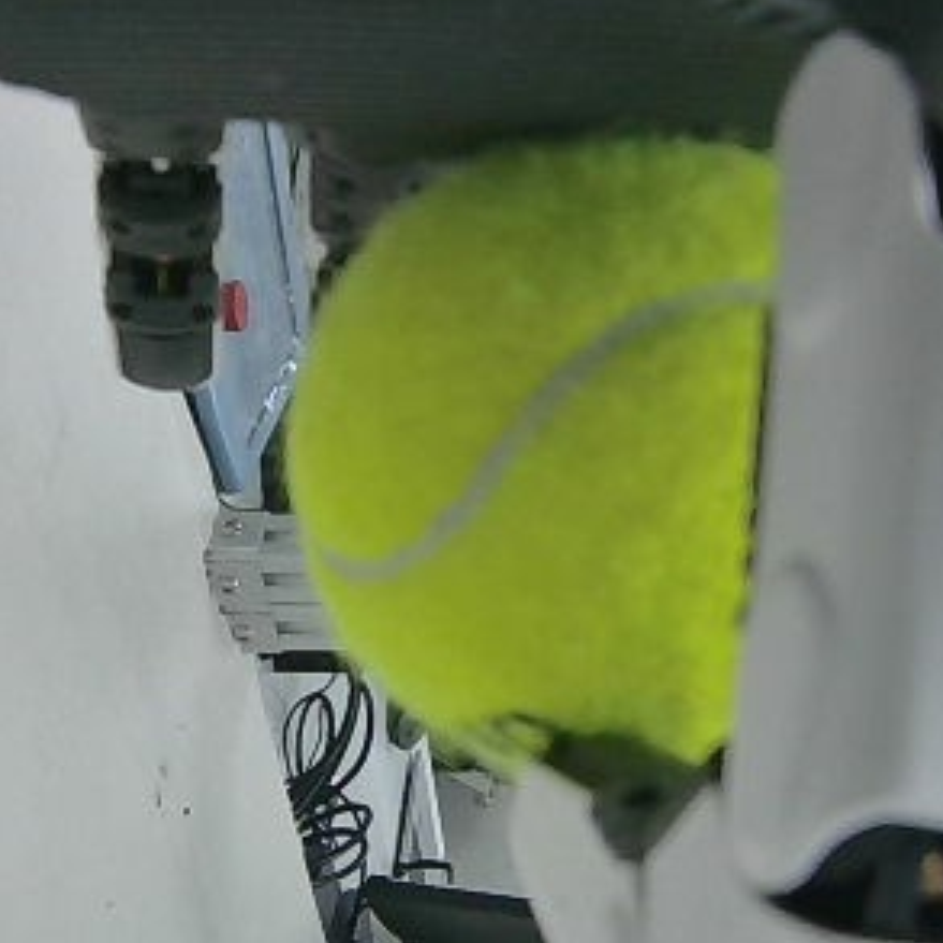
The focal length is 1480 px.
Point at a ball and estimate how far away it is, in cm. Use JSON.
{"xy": [545, 452], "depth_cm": 8.7}
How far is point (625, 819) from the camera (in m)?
0.093
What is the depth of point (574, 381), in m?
0.092
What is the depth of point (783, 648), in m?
0.071
